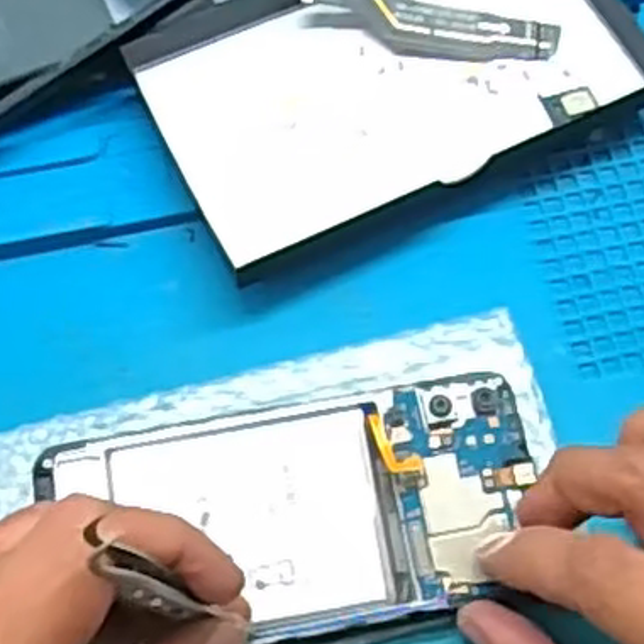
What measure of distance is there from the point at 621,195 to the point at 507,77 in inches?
2.45

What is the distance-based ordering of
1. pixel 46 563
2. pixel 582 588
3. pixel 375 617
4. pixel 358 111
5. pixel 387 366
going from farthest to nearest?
pixel 358 111 > pixel 387 366 > pixel 375 617 > pixel 582 588 > pixel 46 563

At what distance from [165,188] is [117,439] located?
3.79 inches

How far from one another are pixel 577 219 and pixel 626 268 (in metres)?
0.026

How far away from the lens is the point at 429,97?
0.401 meters

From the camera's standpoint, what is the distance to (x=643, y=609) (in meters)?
0.264

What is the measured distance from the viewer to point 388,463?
33.8 cm

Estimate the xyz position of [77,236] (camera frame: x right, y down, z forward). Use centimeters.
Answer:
(-8.7, -3.1, 38.7)

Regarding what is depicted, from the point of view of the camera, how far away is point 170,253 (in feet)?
1.274

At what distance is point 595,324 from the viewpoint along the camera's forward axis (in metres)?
0.375

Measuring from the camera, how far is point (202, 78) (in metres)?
0.402

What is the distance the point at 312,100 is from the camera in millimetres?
402

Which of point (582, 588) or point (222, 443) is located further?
point (222, 443)

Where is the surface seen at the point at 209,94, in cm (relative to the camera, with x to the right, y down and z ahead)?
(-4.2, -8.5, 40.0)

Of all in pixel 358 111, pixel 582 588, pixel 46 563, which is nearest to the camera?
pixel 46 563

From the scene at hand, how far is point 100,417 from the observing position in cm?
35.6

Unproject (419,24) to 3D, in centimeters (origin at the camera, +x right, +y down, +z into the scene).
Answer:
(3.7, -11.4, 40.9)

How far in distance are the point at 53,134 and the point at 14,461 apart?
0.123m

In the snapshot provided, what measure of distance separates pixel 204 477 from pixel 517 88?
187 mm

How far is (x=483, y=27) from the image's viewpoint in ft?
1.343

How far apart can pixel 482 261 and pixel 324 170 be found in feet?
0.215

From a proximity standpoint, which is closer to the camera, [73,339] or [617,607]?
[617,607]

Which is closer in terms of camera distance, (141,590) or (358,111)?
(141,590)
